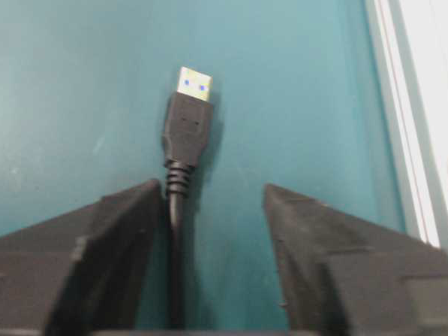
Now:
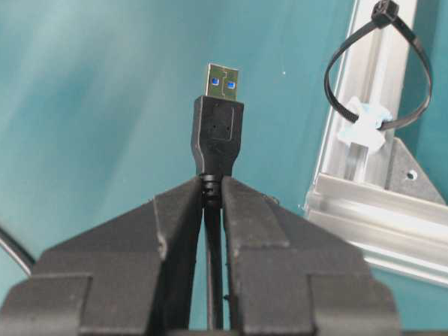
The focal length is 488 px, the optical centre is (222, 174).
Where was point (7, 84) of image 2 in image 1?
out of view
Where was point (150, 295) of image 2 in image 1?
on the gripper
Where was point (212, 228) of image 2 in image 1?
moved
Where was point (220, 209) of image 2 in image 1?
moved
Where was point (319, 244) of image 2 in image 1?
on the gripper
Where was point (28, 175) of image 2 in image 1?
out of view
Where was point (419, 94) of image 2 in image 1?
out of view
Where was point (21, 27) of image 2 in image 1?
out of view
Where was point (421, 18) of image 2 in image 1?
out of view
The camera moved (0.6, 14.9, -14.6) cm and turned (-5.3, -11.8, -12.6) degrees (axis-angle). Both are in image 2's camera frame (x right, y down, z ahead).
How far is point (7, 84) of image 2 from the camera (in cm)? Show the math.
In image 1: out of view, so can't triangulate
Estimated depth ~ 27.8 cm
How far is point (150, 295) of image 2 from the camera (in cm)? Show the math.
In image 1: it moves with the camera, so can't triangulate
Estimated depth ~ 8.0 cm
